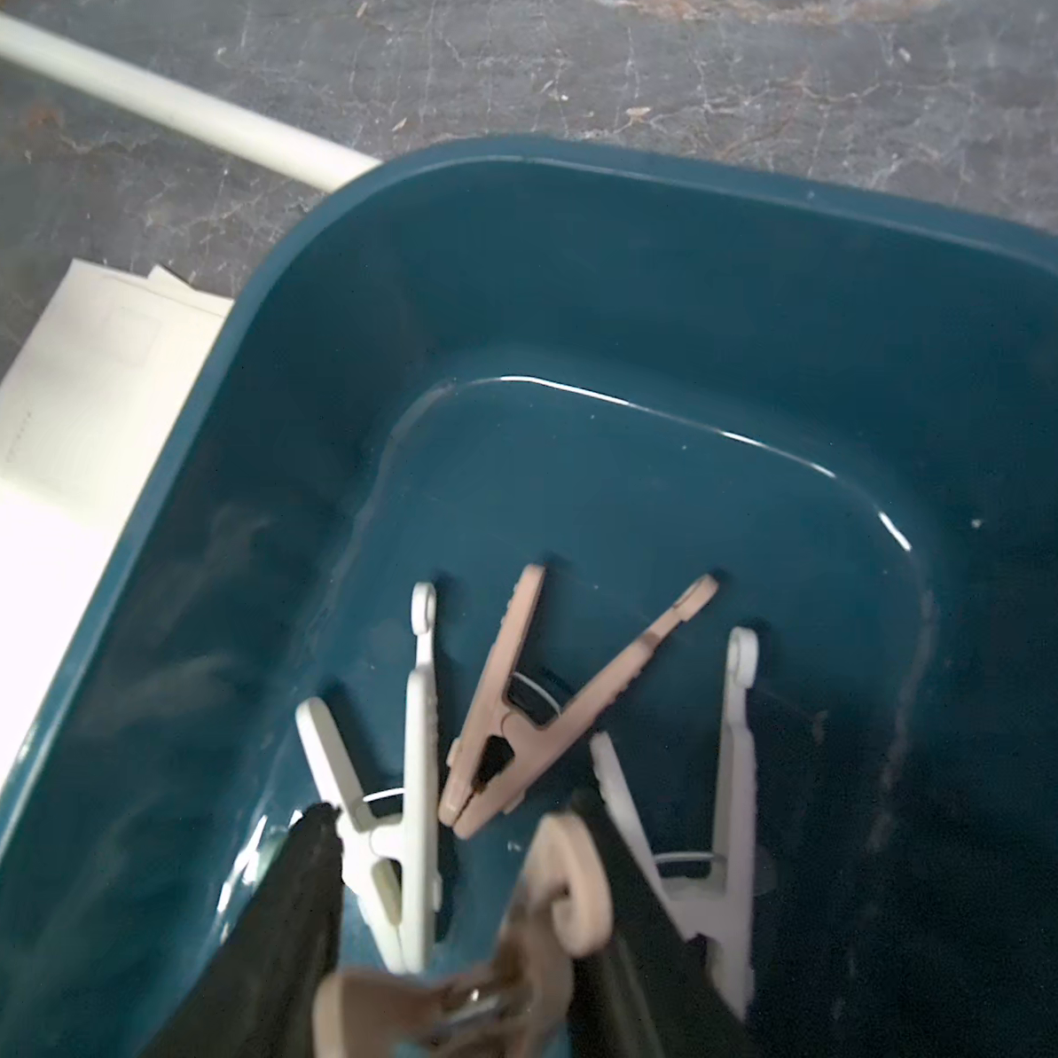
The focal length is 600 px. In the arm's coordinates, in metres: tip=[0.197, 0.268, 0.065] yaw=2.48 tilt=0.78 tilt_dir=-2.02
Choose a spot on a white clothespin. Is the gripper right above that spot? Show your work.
White clothespin: pixel (709, 905)
Going straight down, the gripper lands at: (488, 806)
Gap right in the picture ≈ 0.046 m
Gap up in the picture ≈ -0.015 m
Picture right, in the arm's axes = (cos(yaw), sin(yaw)) = (cos(2.48), sin(2.48)) = (-0.789, 0.614)
Picture up, in the arm's axes = (-sin(yaw), cos(yaw)) = (-0.614, -0.789)
Move = gap right · picture right + gap up · picture up = 0.046 · (-0.789, 0.614) + (-0.015) · (-0.614, -0.789) = (-0.027, 0.040) m
New position = tip + move = (0.197, 0.268) + (-0.027, 0.040) = (0.170, 0.308) m
Length of the move = √((-0.027)² + 0.040²) = 0.048 m
Lined up (within 0.02 m)? 0.048 ≥ 0.02, so no
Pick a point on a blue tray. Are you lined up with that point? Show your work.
Blue tray: pixel (632, 368)
Going straight down, the gripper lands at: (488, 806)
Gap right in the picture ≈ 0.039 m
Gap up in the picture ≈ 0.100 m
Picture right, in the arm's axes = (cos(yaw), sin(yaw)) = (cos(2.48), sin(2.48)) = (-0.789, 0.614)
Picture up, in the arm's axes = (-sin(yaw), cos(yaw)) = (-0.614, -0.789)
Move = gap right · picture right + gap up · picture up = 0.039 · (-0.789, 0.614) + 0.100 · (-0.614, -0.789) = (-0.092, -0.055) m
New position = tip + move = (0.197, 0.268) + (-0.092, -0.055) = (0.105, 0.213) m
Length of the move = √((-0.092)² + (-0.055)²) = 0.107 m
Lined up (within 0.02 m)? 0.107 ≥ 0.02, so no
